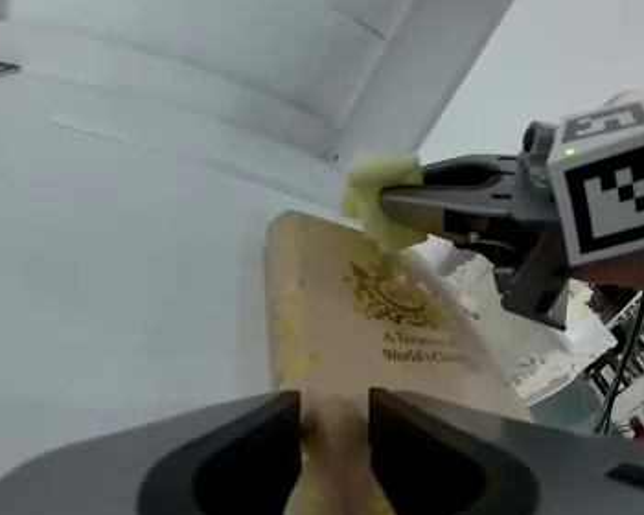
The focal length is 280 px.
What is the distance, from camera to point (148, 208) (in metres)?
0.206

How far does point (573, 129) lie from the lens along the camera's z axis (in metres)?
0.123

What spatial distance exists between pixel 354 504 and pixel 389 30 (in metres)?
0.633

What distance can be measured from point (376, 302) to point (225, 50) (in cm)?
48.4

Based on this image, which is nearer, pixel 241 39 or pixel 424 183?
pixel 424 183

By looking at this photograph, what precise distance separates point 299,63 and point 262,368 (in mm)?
502

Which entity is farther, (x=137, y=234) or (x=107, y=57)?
(x=107, y=57)

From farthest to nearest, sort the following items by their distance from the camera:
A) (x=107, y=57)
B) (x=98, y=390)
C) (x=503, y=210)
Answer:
(x=107, y=57) → (x=503, y=210) → (x=98, y=390)

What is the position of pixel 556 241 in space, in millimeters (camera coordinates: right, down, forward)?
(133, -9, 129)

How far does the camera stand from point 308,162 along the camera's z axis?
46.6 centimetres

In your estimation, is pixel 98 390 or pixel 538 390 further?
pixel 538 390

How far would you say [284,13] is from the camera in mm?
381

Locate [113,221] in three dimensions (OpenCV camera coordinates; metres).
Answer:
(-0.153, -0.026, 0.176)

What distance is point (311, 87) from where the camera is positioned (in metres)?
0.469

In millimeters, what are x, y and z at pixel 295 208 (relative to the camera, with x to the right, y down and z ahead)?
(-33, -60, 337)

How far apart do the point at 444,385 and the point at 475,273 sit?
0.753 meters

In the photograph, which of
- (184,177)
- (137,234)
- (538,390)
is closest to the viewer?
(137,234)

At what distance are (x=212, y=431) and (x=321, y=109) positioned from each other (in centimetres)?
54.5

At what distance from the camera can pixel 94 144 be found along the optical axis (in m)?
0.232

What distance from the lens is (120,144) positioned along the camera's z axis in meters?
0.255

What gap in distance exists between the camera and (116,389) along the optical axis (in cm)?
10.4

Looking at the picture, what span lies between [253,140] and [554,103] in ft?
2.681

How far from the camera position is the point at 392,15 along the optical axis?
0.409m
